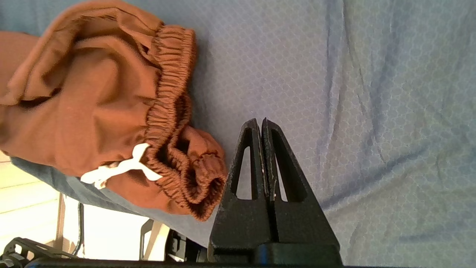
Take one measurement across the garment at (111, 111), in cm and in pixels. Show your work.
Physical span ≈ 20.8 cm
Endpoints: (88, 171), (150, 13)
Span in the image = √((150 - 88)² + (171 - 13)²) = 170 px
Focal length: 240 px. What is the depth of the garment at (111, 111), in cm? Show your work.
Depth = focal length × physical span / span in the image = 240 × 20.8 / 170 = 29.4 cm
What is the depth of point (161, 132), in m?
0.246
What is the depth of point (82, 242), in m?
1.346
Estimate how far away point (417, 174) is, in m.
0.189
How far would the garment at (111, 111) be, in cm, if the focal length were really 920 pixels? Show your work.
Depth = focal length × physical span / span in the image = 920 × 20.8 / 170 = 112.6 cm
